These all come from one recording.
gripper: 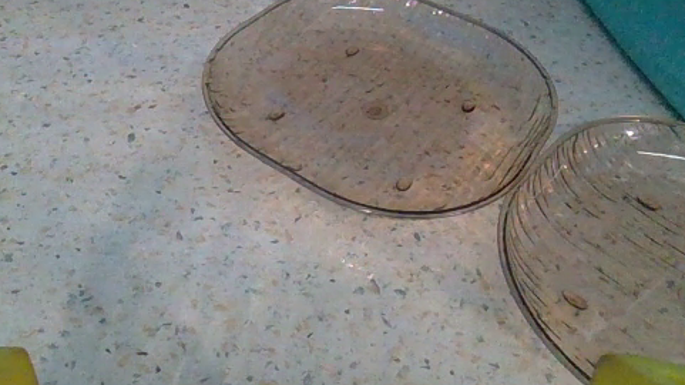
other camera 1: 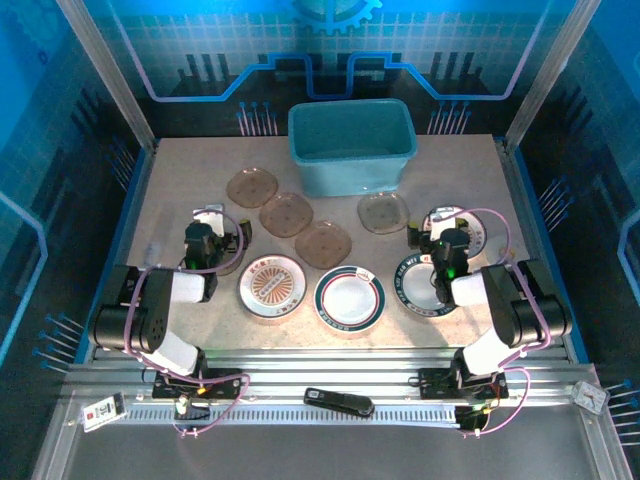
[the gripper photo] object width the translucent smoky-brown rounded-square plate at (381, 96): 15 centimetres
